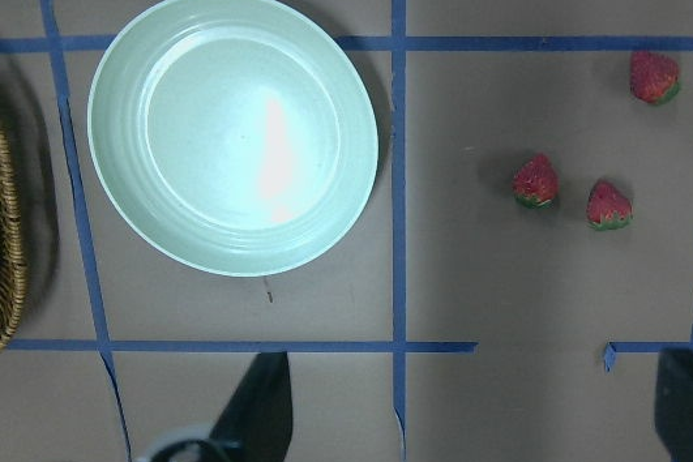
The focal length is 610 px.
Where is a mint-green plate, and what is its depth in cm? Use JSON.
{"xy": [232, 128], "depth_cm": 43.2}
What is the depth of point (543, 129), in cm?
43.6
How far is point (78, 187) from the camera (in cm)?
44.9
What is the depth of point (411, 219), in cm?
45.7
